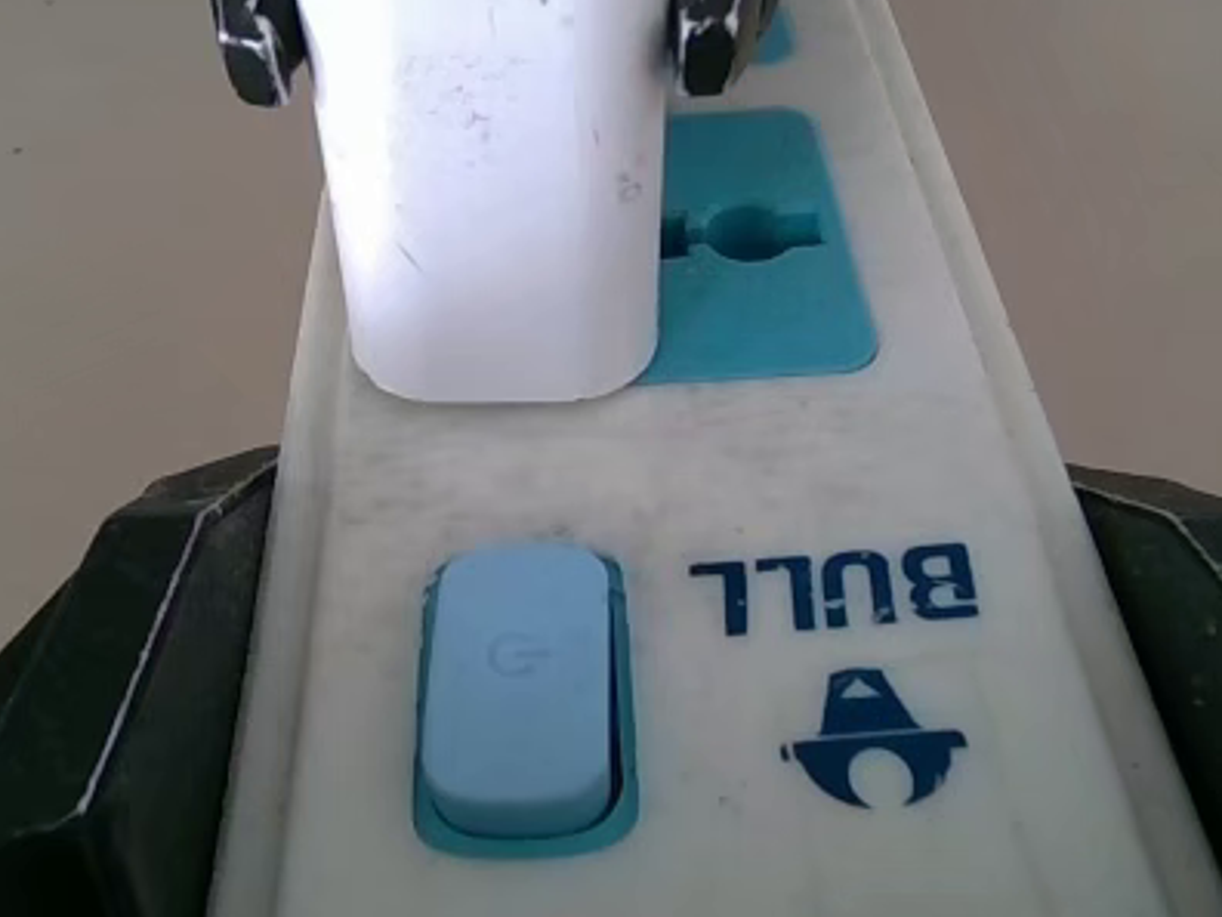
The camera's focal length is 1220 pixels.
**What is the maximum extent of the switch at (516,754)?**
roughly 18 mm

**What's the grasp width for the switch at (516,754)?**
roughly 11 mm

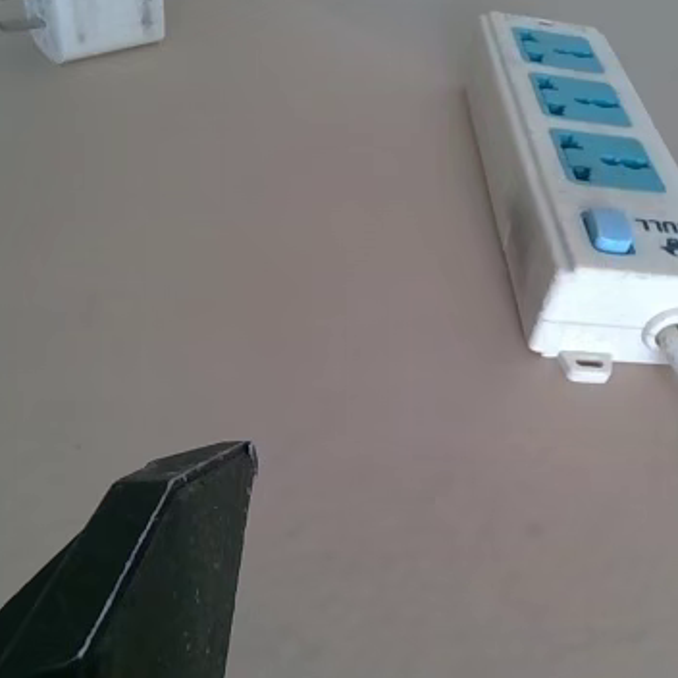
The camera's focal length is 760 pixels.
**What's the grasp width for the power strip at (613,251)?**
roughly 67 mm

